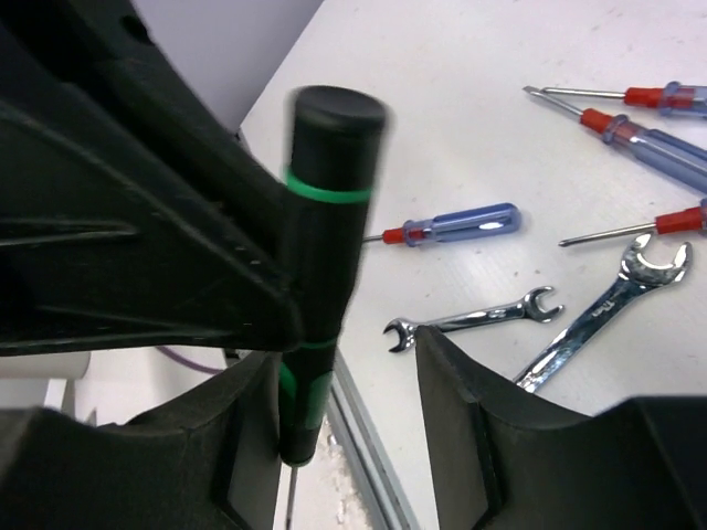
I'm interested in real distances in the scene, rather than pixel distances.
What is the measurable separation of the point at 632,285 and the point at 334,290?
0.25 m

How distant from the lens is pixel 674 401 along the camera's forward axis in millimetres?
35

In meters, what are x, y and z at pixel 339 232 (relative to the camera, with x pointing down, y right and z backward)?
(-0.006, -0.003, -0.077)

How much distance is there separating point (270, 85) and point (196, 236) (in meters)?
0.61

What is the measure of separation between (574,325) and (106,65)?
0.28 meters

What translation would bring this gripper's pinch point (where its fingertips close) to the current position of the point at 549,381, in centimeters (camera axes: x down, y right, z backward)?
(5.1, 12.7, -13.4)

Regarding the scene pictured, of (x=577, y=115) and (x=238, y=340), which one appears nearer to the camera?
(x=238, y=340)

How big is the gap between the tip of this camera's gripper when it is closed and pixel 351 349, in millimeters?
261

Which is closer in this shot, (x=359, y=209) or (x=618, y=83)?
(x=359, y=209)

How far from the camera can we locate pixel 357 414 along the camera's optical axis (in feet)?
1.25

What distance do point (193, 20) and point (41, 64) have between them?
1.981 feet

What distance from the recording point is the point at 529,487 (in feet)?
0.18

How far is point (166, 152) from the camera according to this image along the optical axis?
0.09m

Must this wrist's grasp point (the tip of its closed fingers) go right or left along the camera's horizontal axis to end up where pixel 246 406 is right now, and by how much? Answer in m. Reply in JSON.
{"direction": "left", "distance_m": 0.020}

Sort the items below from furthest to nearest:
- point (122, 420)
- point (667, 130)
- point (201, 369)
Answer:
point (122, 420)
point (201, 369)
point (667, 130)

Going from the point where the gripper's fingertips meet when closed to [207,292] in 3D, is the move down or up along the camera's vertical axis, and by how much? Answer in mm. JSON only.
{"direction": "up", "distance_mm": 19}

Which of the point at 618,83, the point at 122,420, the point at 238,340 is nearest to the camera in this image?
the point at 238,340

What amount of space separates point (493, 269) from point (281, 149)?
0.35 m

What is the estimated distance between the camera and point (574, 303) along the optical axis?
0.28 m

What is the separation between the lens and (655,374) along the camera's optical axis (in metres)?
0.24

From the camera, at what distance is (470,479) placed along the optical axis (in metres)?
0.08

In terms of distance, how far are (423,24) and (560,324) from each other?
328 millimetres

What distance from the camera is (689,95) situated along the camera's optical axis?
0.828 ft

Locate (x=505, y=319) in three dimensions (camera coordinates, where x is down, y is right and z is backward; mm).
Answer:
(37, 105, -310)

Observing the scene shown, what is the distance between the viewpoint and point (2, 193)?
84mm

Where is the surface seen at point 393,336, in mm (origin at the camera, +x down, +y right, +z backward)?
(59, 30, -376)

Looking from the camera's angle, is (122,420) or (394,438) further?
(122,420)
